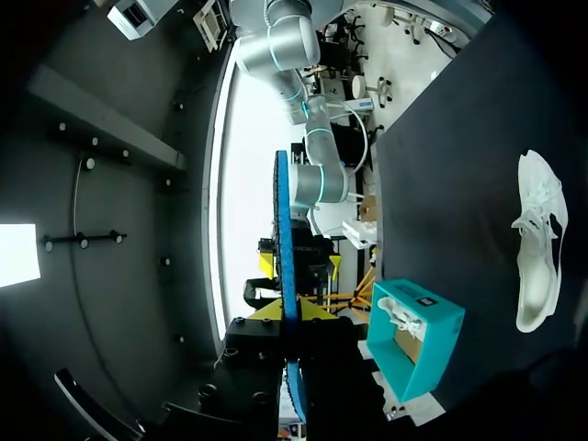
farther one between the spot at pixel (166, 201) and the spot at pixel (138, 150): the spot at pixel (166, 201)
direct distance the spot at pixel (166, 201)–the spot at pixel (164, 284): 1.4 m
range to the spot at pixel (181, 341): 2.7 m
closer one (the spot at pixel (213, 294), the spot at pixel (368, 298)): the spot at pixel (368, 298)
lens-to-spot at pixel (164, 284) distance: 2.6 m
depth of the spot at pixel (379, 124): 2.2 m
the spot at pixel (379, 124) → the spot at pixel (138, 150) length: 3.1 m
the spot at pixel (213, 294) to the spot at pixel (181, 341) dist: 1.3 m
